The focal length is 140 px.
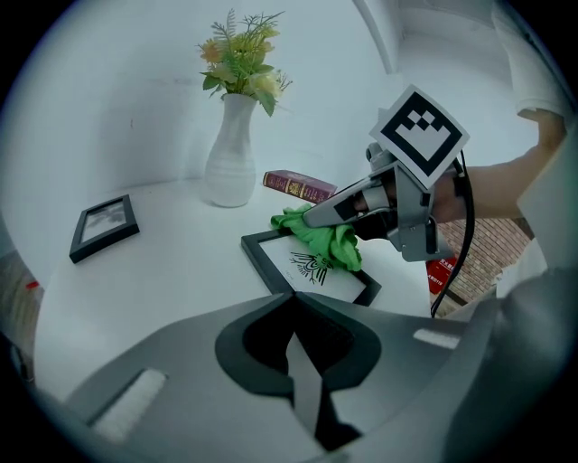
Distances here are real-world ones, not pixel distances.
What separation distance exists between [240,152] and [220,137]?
0.044 m

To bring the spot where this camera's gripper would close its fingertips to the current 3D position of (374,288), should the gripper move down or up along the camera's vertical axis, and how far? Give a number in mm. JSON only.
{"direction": "down", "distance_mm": 24}

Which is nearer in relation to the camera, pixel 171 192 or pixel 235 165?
pixel 235 165

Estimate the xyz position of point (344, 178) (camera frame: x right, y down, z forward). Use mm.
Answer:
(488, -457, 1143)

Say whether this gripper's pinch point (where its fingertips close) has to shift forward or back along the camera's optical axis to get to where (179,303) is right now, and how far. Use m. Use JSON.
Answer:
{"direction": "back", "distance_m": 0.018}

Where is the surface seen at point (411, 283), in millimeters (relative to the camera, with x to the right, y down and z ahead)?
(210, 94, 181)

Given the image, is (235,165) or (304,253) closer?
(304,253)

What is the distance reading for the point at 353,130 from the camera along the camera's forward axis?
868 millimetres

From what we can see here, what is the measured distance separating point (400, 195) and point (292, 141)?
584mm

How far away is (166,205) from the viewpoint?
0.676 ft

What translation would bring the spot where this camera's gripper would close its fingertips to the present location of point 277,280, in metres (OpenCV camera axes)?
(-0.021, 0.000, 0.025)

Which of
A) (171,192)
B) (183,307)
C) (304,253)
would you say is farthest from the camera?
(171,192)

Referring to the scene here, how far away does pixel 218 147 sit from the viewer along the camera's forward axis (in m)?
0.195

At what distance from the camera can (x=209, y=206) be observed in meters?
0.238

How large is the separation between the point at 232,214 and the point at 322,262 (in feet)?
0.573

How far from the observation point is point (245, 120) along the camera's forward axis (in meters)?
0.188

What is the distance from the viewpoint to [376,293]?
15.0 centimetres

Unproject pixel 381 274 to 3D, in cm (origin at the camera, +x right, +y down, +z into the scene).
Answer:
(14.5, 7.2, 18.8)

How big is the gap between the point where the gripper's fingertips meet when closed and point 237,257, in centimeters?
8.8

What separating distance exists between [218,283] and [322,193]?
1.079 ft

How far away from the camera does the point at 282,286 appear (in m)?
0.136

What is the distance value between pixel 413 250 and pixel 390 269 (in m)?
0.107

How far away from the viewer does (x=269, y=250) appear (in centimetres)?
16.6

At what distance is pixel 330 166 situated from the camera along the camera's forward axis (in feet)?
2.890

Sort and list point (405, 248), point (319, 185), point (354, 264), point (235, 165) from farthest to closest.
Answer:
1. point (319, 185)
2. point (235, 165)
3. point (354, 264)
4. point (405, 248)

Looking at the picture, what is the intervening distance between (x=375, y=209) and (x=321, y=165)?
76.9 centimetres
